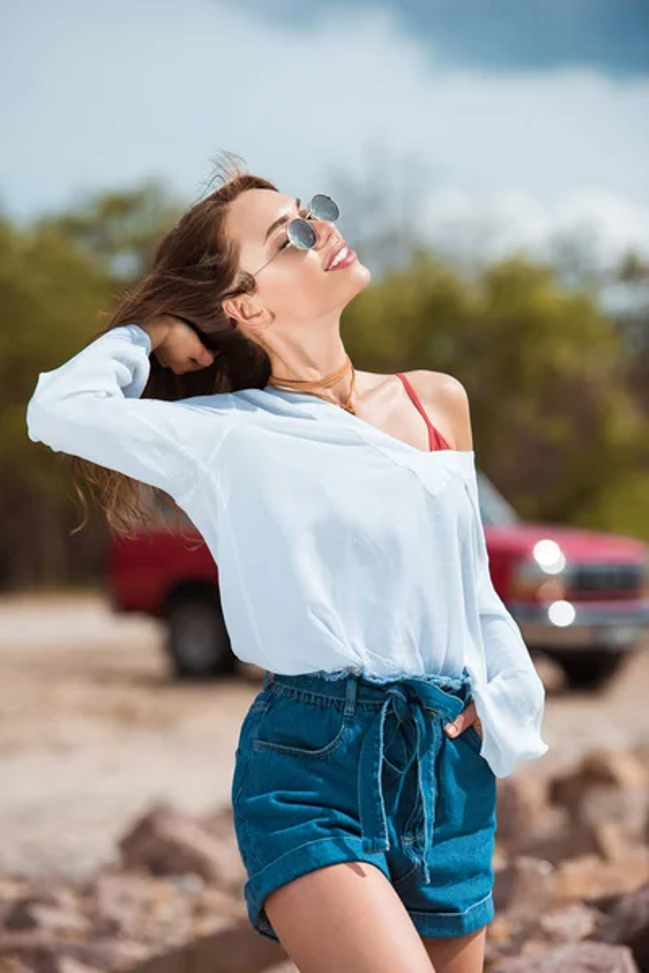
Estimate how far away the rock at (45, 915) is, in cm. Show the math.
Edges: (2, 919), (89, 923)
True size ≈ 28.7 cm
Size in the image = √((89 - 2)² + (923 - 919)²) = 87 px
Focal length ≈ 1570 px
Distance from the camera = focal length × true size / size in the image = 1570 × 28.7 / 87 = 517.9 cm
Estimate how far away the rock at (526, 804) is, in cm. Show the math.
Edges: (521, 770), (521, 844)
True size ≈ 29.3 cm
Size in the image = 844 - 770 = 74 px
Distance from the camera = focal length × true size / size in the image = 1570 × 29.3 / 74 = 621.6 cm
